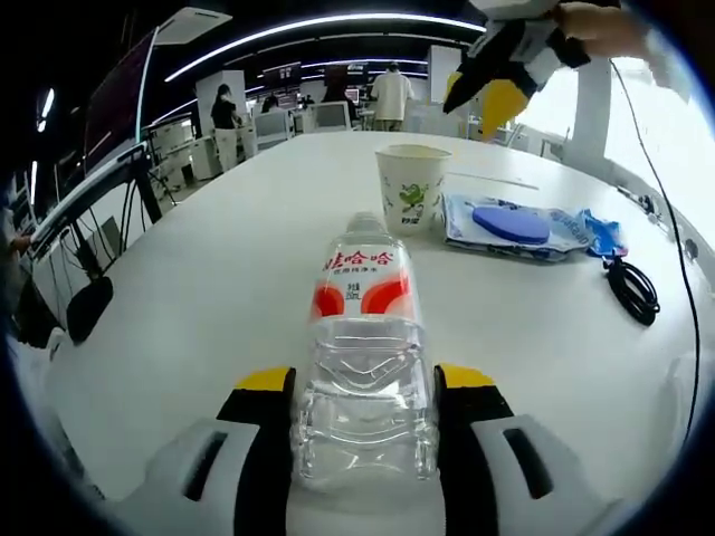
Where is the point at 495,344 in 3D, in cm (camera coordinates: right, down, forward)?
(8.6, 5.2, 13.2)

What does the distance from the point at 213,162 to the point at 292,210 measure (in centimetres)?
410.9

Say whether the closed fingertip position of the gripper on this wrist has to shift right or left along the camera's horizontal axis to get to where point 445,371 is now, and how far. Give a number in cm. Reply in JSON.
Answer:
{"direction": "right", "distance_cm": 3.9}

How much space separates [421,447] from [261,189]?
0.408 metres

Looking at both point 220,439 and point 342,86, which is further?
point 342,86

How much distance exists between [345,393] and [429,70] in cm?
613.1

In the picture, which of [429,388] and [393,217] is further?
[393,217]

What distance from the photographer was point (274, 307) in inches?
6.38

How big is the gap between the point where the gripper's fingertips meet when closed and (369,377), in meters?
0.049

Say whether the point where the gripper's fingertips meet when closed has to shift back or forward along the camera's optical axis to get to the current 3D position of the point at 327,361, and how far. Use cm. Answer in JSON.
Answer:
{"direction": "back", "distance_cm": 4.3}

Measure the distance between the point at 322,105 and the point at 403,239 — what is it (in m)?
2.589

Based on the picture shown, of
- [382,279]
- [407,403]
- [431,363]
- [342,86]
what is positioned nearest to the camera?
[407,403]

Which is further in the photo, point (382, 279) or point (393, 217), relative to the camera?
point (393, 217)

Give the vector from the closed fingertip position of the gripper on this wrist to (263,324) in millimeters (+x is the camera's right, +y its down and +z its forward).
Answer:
(-69, -9, 26)

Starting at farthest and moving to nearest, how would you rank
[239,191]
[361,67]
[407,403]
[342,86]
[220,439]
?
[361,67]
[342,86]
[239,191]
[407,403]
[220,439]

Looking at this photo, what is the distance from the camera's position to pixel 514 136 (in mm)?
2078

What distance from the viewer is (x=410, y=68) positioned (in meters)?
4.127

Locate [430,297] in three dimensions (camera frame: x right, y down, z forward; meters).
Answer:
(0.048, 0.024, 0.168)

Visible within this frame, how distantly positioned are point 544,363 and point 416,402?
0.367 ft

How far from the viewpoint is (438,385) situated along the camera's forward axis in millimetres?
87

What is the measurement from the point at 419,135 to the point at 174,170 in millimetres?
4167

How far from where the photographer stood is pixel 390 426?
0.066m

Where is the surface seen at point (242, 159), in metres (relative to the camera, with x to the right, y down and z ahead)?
(-1.913, -1.661, 3.062)

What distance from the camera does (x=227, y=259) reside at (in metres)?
0.210

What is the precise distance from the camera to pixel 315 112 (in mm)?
2177

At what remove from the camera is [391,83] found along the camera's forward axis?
201.5 cm

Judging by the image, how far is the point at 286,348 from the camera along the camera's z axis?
0.445ft
